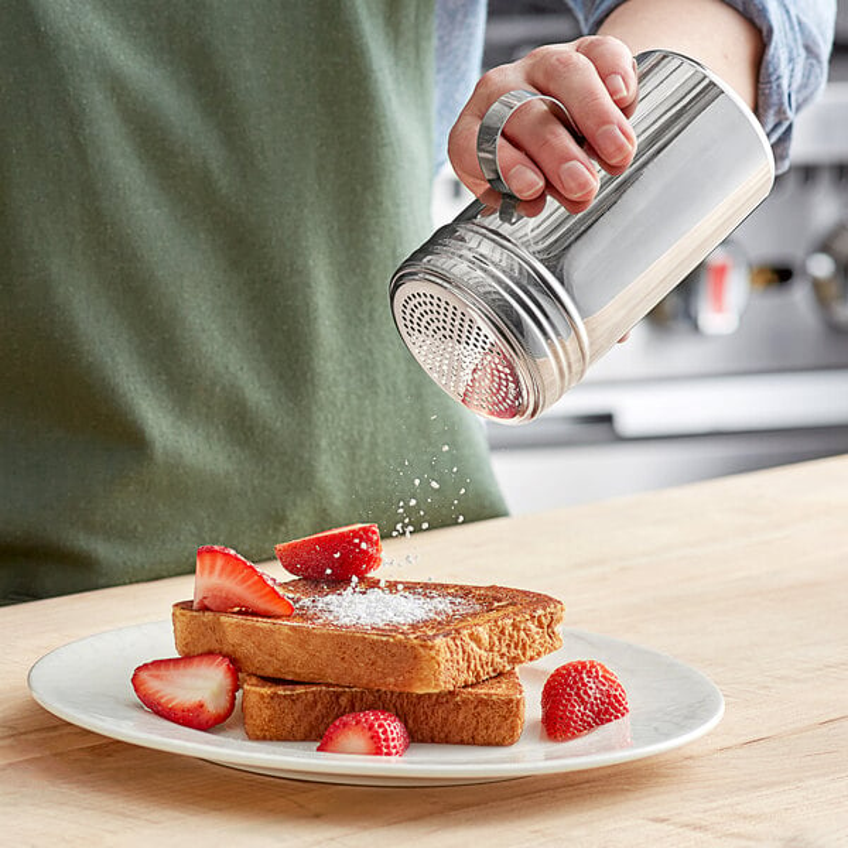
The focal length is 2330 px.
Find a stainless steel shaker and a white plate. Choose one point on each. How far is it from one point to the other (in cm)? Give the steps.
Stainless steel shaker: at (588, 260), depth ≈ 85.1 cm
White plate: at (622, 741), depth ≈ 80.7 cm
Offset across the image ≈ 16.9 cm
Depth offset = 85.1 - 80.7 = 4.4 cm
Distance = sqrt(offset across the image^2 + depth offset^2) = sqrt(16.9^2 + 4.4^2) = 17.5 cm
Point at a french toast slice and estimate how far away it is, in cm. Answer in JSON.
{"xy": [382, 635], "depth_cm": 84.1}
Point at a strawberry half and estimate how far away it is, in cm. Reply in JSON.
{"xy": [188, 689], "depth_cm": 83.9}
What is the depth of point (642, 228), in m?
0.86
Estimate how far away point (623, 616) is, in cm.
100.8
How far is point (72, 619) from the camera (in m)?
1.01
